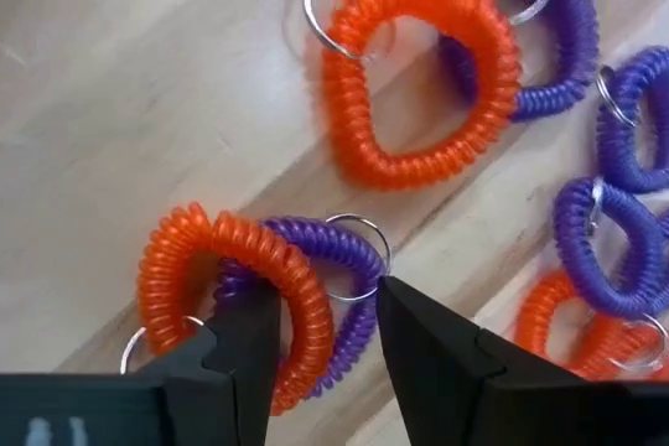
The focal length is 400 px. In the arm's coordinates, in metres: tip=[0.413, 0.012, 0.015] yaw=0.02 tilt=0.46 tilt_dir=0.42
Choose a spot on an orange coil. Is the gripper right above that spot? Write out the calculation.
Orange coil: at (258, 250)
Going straight down, the gripper lands at: (335, 296)
Gap right in the image ≈ -0.025 m
Gap up in the image ≈ 0.017 m
Image right, in the arm's axes = (cos(yaw), sin(yaw)) = (cos(0.02), sin(0.02)) = (1.000, 0.020)
Image up, in the arm's axes = (-sin(yaw), cos(yaw)) = (-0.020, 1.000)
Move = gap right × image right + gap up × image up = -0.025 × (1.000, 0.020) + 0.017 × (-0.020, 1.000) = (-0.025, 0.017) m
Target = tip + move = (0.413, 0.012) + (-0.025, 0.017) = (0.388, 0.029) m
Distance to move = √((-0.025)² + 0.017²) = 0.030 m
Lined up (within 0.02 m)? 0.030 ≥ 0.02, so no
